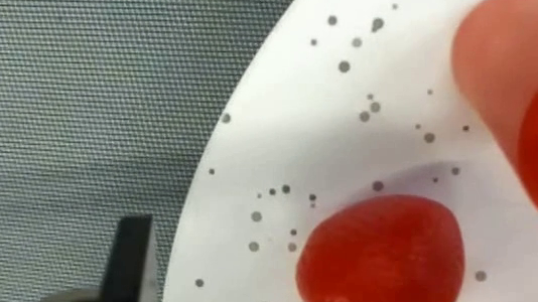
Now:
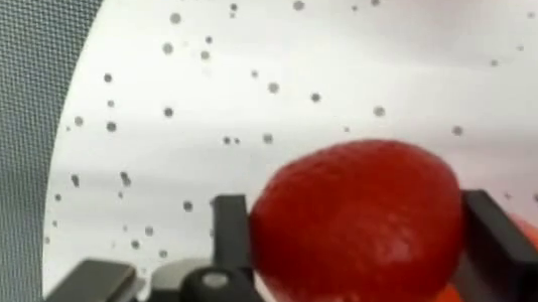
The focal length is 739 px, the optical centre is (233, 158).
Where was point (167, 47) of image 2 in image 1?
[250, 246]
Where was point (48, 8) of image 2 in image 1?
[113, 182]
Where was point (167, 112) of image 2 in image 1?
out of view
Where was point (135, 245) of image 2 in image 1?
out of view
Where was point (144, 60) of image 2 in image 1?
[229, 262]
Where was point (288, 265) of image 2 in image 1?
moved
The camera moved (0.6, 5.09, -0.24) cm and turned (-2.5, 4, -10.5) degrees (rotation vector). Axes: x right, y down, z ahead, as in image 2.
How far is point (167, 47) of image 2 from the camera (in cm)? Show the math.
In image 1: (250, 246)
Lens distortion: small
Without the rotation = (250, 246) rotated by (2.5, -4, 10.5) degrees = (185, 211)
Shift in y = 211 - 47 = 164 px
Pixels from centre = 211 - 158 = 53 px
Depth = (focal length * move down - pixels from centre * move ahead) / shift = (739 * 5.09 - 53 * (-0.24)) / 164 = (3761.51 - (-12.72)) / 164 = 3774.23 / 164 = 23.0 cm
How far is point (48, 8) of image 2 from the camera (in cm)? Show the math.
In image 1: (113, 182)
Lens distortion: small
Without the rotation = (113, 182) rotated by (2.5, -4, 10.5) degrees = (60, 123)
Shift in y = 123 - 8 = 115 px
Pixels from centre = 123 - 158 = -35 px
Depth = (focal length * move down - pixels from centre * move ahead) / shift = (739 * 5.09 - (-35) * (-0.24)) / 115 = (3761.51 - 8.4) / 115 = 3753.11 / 115 = 32.6 cm
